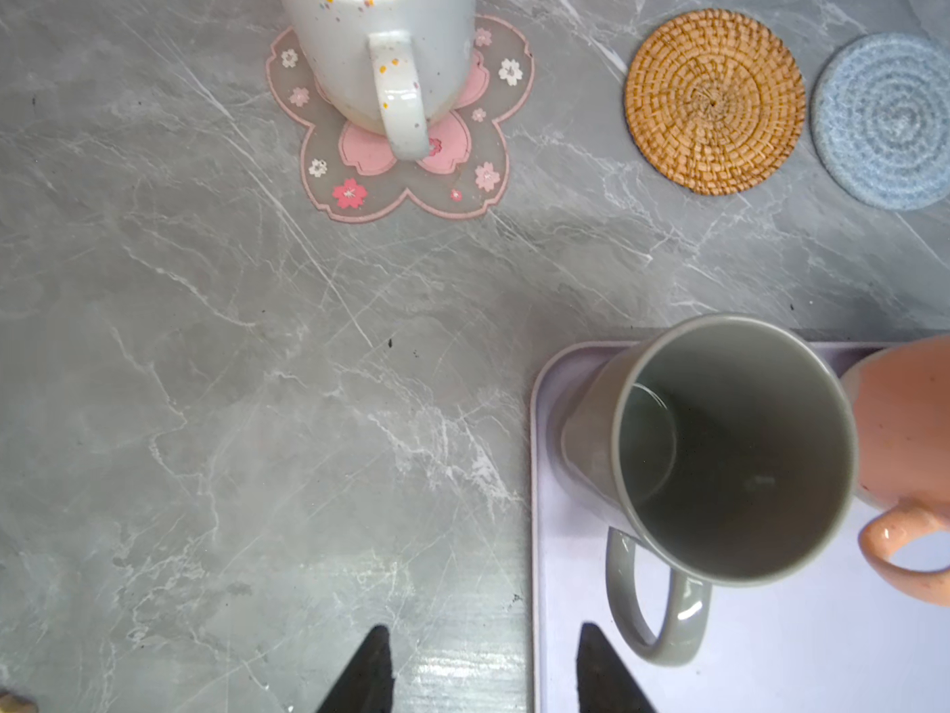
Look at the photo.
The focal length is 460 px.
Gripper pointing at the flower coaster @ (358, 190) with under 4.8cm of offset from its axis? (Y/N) N
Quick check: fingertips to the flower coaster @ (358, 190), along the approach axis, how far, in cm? 22.2cm
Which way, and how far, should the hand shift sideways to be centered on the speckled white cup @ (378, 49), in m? 0.039m to the left
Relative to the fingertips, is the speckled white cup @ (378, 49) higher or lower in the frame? higher
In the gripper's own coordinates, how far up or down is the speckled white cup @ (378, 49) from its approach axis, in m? 0.120m up
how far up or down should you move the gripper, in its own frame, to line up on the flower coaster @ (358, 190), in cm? 6.7cm up
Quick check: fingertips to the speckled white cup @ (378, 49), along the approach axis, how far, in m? 0.157m
